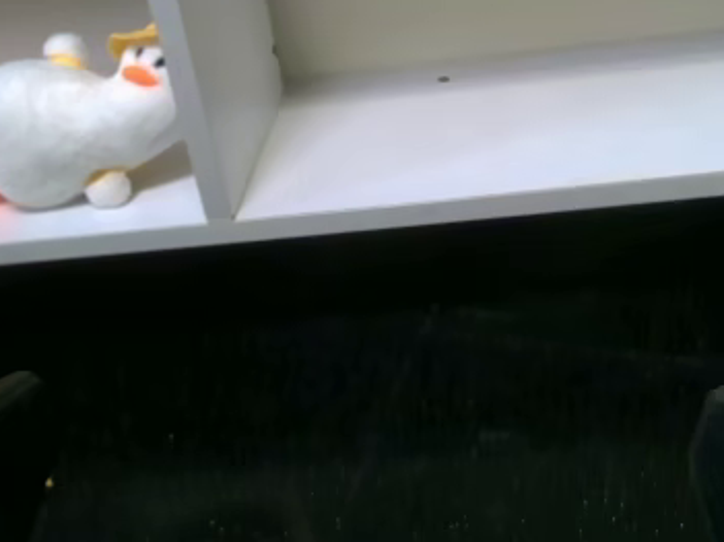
- For a grab at the centre of this view, which way would the grab be too far relative to the white duck plush, left or right?
- Right.
- If the camera panned right, would the white duck plush's distance from the centre of the view grow?
- Yes.
